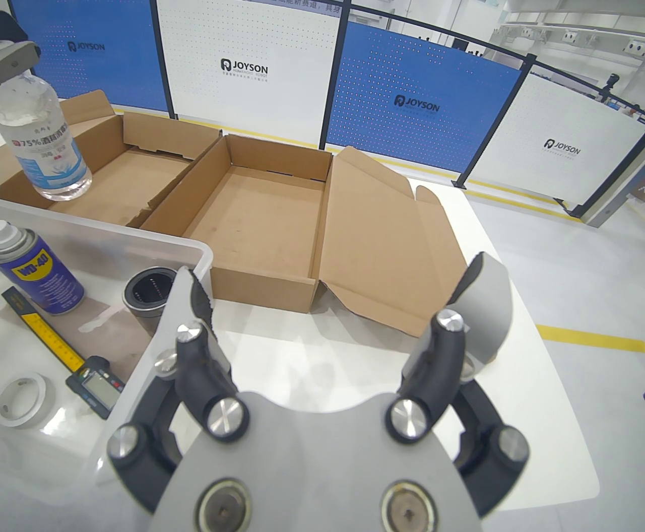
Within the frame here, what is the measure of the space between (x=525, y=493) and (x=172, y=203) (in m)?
0.522

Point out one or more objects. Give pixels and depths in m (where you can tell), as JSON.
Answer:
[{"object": "white table", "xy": [530, 428], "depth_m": 0.253}, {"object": "clear plastic bin", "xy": [150, 239]}, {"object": "caliper", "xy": [54, 343]}, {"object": "white ring", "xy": [22, 399]}, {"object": "dark metal cylinder", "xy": [148, 297]}]

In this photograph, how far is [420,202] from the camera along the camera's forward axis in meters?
0.518

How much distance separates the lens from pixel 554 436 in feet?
0.822

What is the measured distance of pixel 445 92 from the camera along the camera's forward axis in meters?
1.919

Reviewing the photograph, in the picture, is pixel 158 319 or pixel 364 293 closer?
pixel 158 319

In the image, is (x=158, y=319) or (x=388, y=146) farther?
(x=388, y=146)

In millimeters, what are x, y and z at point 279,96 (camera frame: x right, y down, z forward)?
(-381, -1423, 2099)

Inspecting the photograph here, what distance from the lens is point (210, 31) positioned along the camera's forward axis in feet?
5.841

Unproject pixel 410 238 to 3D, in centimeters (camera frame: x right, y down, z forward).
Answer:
(14.8, -3.1, 40.5)

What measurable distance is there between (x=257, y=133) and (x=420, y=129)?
155.6 centimetres

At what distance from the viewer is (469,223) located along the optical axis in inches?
20.03

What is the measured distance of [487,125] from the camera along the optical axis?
204.2cm

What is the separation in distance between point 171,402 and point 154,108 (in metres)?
3.091

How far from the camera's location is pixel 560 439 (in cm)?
24.9

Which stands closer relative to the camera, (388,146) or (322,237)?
(322,237)

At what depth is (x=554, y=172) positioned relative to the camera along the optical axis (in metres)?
2.219

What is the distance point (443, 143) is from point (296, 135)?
4.616 ft
